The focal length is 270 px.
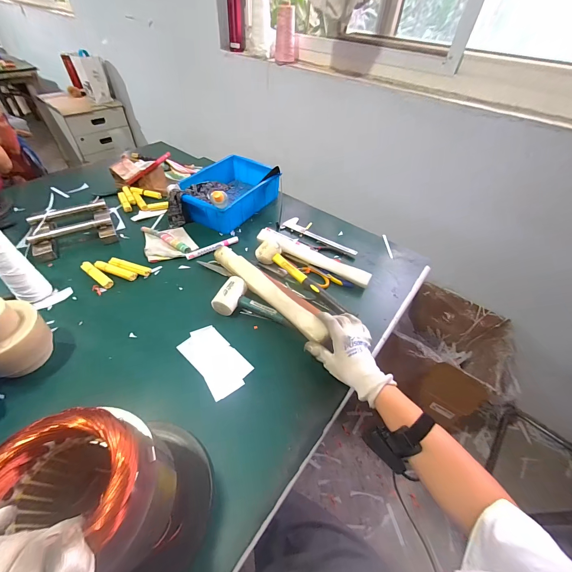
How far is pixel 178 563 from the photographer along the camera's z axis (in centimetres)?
32.8

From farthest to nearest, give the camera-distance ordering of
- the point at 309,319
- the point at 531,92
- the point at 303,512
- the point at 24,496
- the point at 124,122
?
the point at 124,122
the point at 531,92
the point at 303,512
the point at 309,319
the point at 24,496

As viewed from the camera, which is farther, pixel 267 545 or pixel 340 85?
pixel 340 85

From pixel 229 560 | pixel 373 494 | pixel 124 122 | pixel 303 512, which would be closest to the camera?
pixel 229 560

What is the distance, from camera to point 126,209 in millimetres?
822

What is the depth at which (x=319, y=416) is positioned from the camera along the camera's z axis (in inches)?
17.55

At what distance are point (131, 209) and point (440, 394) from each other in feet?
3.926

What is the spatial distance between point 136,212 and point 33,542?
792 mm

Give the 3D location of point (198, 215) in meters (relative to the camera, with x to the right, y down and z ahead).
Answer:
(-0.244, -0.197, 0.764)

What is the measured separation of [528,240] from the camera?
4.036 feet

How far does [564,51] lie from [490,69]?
10.74 inches

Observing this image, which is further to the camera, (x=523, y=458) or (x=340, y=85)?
(x=523, y=458)

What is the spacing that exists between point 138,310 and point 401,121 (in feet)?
3.582

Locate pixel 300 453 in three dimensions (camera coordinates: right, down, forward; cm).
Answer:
(2.1, 25.1, 41.1)

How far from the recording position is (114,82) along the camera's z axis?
2063 mm

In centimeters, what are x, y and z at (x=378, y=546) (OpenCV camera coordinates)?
(31.5, 88.3, 93.1)

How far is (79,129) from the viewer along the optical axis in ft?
6.642

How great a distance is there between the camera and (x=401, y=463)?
413mm

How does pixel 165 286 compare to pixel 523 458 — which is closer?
pixel 165 286

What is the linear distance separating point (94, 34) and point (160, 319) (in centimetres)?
252.9

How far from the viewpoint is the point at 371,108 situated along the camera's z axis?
1.051 metres

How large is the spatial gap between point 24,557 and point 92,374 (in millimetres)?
331

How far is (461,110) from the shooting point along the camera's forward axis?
86.7cm
